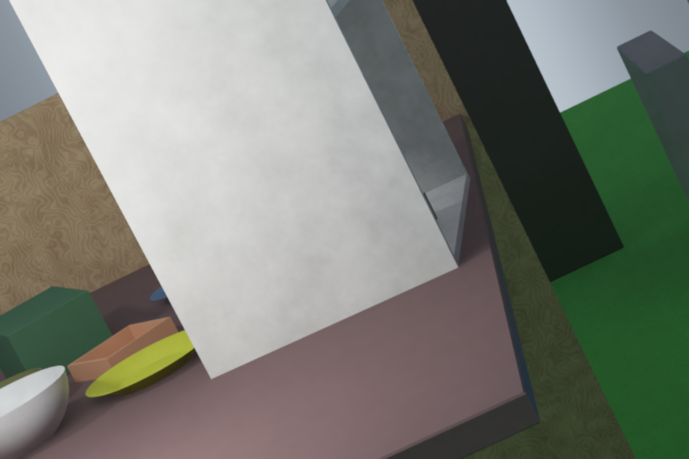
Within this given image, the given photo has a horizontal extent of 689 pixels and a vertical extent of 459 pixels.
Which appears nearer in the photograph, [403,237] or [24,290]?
[403,237]

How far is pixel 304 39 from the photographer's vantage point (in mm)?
1858

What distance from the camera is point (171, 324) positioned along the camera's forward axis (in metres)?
2.293

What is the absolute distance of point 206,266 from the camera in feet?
6.339

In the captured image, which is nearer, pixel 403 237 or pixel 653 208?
pixel 403 237

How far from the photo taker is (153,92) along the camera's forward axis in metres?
1.889

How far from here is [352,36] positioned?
2292mm

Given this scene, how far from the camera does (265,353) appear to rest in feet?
6.398

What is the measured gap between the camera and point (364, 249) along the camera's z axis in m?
1.909

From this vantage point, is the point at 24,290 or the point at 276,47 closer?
the point at 276,47

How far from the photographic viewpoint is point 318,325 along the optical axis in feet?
6.351

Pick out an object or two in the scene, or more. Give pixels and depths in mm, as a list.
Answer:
- plate [145, 367]: 2174 mm
- tray [97, 356]: 2337 mm

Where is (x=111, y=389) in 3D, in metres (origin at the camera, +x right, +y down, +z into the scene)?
(-0.286, 0.197, 2.128)

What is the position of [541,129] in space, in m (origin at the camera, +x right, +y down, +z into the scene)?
(0.505, -0.257, 4.437)

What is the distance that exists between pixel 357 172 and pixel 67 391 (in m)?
0.468

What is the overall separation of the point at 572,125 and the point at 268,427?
4832mm

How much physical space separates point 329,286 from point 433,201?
37.1 cm

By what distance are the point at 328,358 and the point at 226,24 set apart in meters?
0.377
